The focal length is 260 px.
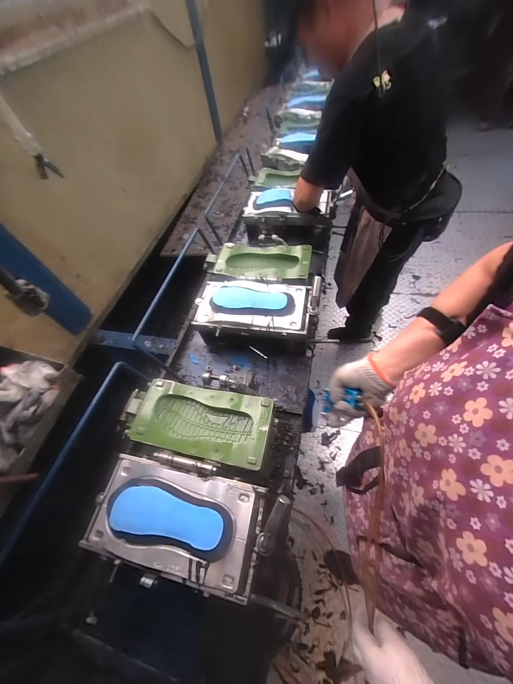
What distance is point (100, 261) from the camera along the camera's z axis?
51.24 inches

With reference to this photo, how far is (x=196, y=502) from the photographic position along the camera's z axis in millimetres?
554

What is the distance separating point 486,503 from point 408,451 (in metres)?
0.083

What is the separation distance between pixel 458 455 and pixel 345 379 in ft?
0.918

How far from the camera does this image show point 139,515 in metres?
0.549

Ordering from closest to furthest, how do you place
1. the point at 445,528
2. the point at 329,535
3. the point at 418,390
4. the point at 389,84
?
the point at 445,528 < the point at 418,390 < the point at 389,84 < the point at 329,535

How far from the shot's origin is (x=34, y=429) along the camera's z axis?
638mm

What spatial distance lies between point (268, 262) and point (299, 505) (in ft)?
3.790

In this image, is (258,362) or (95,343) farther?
(95,343)

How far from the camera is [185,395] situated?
28.42 inches

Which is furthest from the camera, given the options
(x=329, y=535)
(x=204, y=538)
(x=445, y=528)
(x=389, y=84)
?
(x=329, y=535)

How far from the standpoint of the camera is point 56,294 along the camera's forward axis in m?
1.102

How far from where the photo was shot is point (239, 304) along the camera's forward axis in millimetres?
817

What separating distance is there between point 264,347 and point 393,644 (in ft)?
2.402

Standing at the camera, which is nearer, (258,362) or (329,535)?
(258,362)

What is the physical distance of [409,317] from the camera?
70.31 inches

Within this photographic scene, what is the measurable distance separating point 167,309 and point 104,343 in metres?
0.681

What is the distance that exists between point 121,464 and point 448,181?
1356 mm

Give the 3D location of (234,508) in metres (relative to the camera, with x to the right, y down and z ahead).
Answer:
(-0.047, 0.354, 0.550)

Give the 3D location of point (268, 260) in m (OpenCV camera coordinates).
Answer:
(0.049, -0.325, 1.033)

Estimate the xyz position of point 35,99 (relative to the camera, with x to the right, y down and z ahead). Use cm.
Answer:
(-90.5, -99.7, 106.2)

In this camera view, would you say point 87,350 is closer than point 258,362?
No

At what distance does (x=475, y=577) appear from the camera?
0.611 ft
